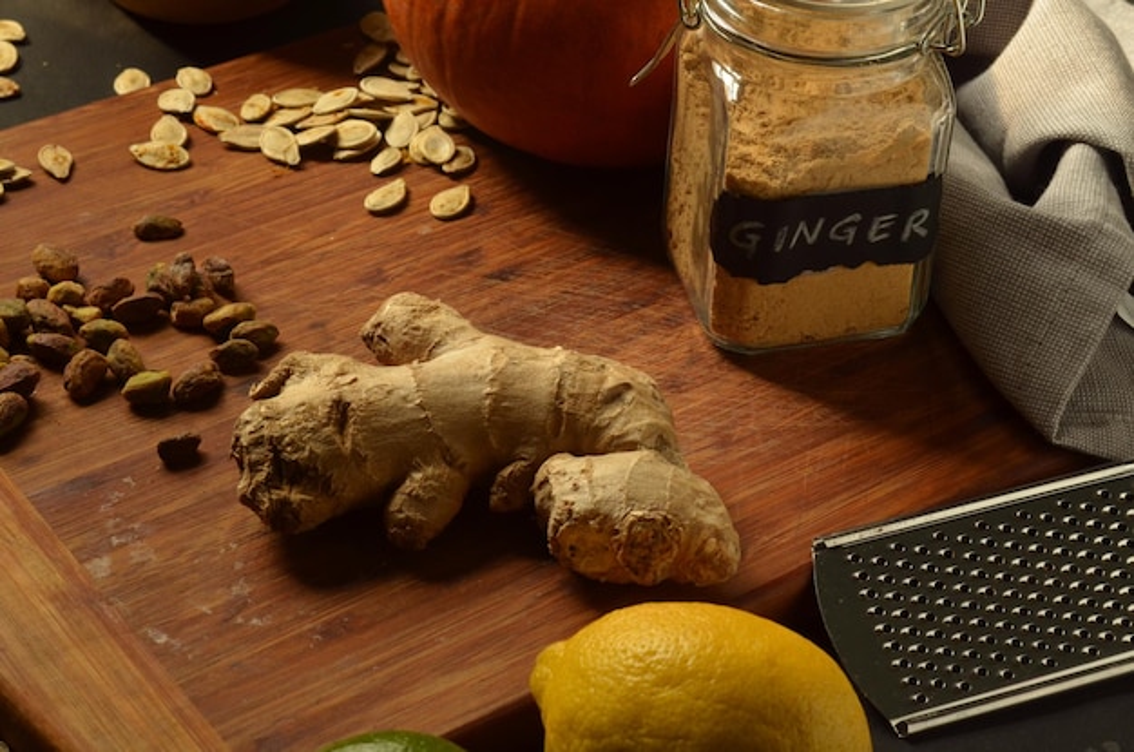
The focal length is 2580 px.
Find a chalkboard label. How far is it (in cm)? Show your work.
Pixel: (823, 231)
Opposite edges: (711, 243), (937, 218)
Size in pixels = sqrt((937 - 711)^2 + (243 - 218)^2) = 227 px
Actual size: about 6.1 cm
Depth = focal length * actual size / size in pixels = 2580 * 6.1 / 227 = 69.3 cm
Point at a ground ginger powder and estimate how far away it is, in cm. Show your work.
Pixel: (794, 162)
Opposite edges: (794, 343), (797, 64)
Size in pixels = sqrt((797 - 794)^2 + (343 - 64)^2) = 279 px
Actual size: about 7.4 cm
Depth = focal length * actual size / size in pixels = 2580 * 7.4 / 279 = 68.4 cm
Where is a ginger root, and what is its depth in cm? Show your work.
Pixel: (475, 439)
Opposite edges: (250, 395), (725, 508)
Size in pixels = sqrt((725 - 250)^2 + (508 - 395)^2) = 488 px
Actual size: about 12.5 cm
Depth = focal length * actual size / size in pixels = 2580 * 12.5 / 488 = 66.1 cm
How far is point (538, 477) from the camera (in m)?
0.654
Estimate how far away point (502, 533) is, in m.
0.670
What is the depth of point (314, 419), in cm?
65.3
